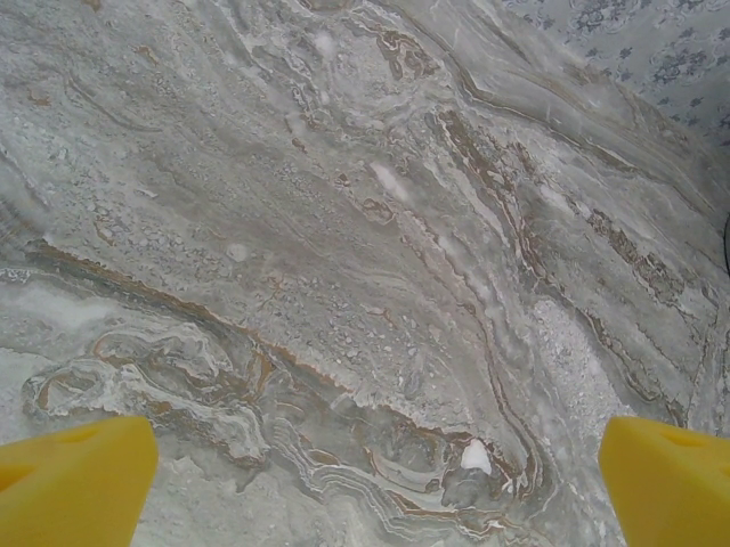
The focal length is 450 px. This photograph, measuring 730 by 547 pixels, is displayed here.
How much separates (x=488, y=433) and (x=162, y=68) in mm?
286

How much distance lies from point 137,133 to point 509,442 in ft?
0.906

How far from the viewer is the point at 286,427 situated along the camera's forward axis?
0.220m

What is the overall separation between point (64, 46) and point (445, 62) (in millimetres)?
263

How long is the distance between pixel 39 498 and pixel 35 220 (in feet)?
0.598

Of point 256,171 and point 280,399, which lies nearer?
point 280,399

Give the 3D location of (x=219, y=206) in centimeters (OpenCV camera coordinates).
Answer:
(-8.1, -3.6, 24.1)

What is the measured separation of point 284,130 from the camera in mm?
275

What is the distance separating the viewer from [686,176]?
0.476 m

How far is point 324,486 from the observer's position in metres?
0.219

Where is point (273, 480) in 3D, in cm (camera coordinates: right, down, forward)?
(-4.6, 9.7, 21.0)

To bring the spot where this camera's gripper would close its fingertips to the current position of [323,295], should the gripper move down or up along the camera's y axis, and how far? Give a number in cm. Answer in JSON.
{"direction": "up", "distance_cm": 2.3}

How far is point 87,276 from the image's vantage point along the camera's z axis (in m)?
0.203

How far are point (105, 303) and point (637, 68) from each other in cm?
55.6

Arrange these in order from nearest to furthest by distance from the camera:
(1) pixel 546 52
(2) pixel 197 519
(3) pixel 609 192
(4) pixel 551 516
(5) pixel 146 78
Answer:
(2) pixel 197 519
(5) pixel 146 78
(4) pixel 551 516
(3) pixel 609 192
(1) pixel 546 52

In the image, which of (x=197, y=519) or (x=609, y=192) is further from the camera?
(x=609, y=192)

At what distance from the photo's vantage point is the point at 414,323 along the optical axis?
0.888 feet

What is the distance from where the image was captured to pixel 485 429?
268 mm

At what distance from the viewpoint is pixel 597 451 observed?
0.299 metres

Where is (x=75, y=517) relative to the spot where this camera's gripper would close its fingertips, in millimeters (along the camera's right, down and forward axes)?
(-49, 4, -22)

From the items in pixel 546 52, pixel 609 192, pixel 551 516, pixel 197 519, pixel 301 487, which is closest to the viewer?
pixel 197 519

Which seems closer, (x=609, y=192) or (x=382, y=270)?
(x=382, y=270)

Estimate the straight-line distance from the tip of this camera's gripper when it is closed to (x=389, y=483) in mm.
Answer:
159

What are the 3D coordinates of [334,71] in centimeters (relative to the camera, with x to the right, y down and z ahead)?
(-2.5, -14.0, 30.8)

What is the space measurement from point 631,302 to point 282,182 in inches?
11.68

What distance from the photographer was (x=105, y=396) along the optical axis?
0.192 metres

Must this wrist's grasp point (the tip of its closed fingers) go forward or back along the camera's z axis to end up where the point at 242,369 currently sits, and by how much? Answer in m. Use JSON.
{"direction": "forward", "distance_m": 0.127}
